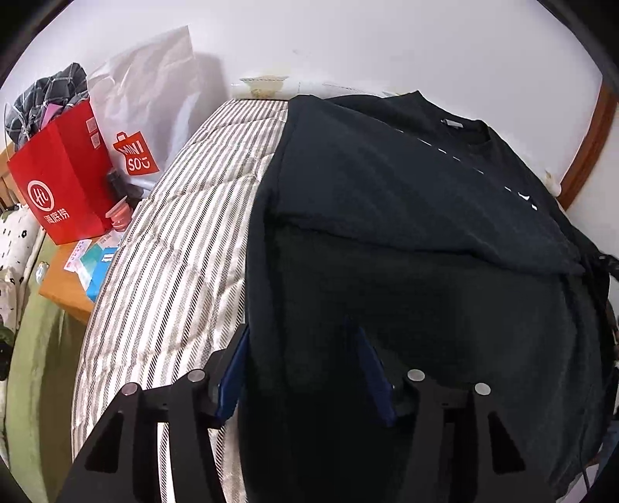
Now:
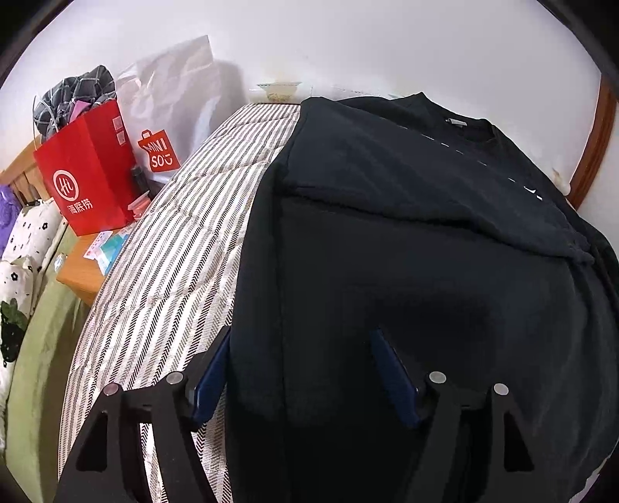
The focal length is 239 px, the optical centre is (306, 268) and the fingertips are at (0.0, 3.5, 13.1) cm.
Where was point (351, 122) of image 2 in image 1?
[344, 127]
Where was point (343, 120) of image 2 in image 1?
[336, 125]
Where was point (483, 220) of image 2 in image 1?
[486, 248]
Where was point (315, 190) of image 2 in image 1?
[312, 221]
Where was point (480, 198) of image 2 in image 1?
[482, 220]
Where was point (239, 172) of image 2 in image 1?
[223, 189]
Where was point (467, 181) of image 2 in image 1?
[468, 200]
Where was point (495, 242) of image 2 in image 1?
[492, 266]
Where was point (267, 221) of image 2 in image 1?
[261, 262]
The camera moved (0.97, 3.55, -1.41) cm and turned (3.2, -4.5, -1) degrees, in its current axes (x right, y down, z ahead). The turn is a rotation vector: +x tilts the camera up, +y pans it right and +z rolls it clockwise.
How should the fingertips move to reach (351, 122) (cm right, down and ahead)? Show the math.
In image 1: (344, 127)
Lens distortion: too large to triangulate
Depth by eye ≈ 25.1 cm
Right of the camera ≈ 5.5 cm
Down from the camera ≈ -18.0 cm
From the fingertips = (right, down, depth) - fingertips = (5.5, -18.0, 25.1) - (0.0, 3.5, 13.1) = (5.5, -21.5, 12.0) cm
Would closing now pinch that exact spot? no
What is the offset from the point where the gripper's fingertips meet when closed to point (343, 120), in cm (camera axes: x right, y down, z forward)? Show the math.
In image 1: (336, 125)
Lens distortion: too large to triangulate
Depth by eye ≈ 25.0 cm
Right of the camera ≈ 4.6 cm
Down from the camera ≈ -18.1 cm
From the fingertips = (right, down, depth) - fingertips = (4.6, -18.1, 25.0) - (0.0, 3.5, 13.1) = (4.6, -21.6, 11.9) cm
Would closing now pinch that exact spot? no
